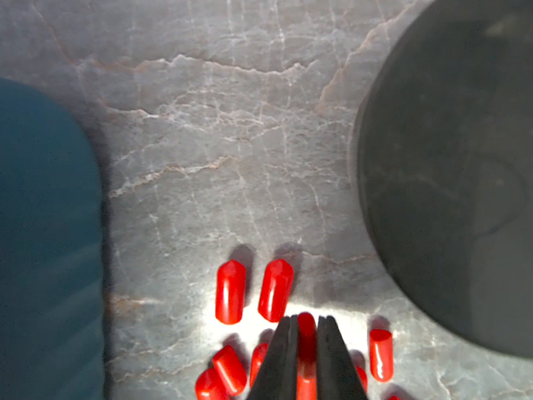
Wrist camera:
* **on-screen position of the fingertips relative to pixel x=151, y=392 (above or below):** above
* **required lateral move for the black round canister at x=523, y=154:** right
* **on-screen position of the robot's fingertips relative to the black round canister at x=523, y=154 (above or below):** below
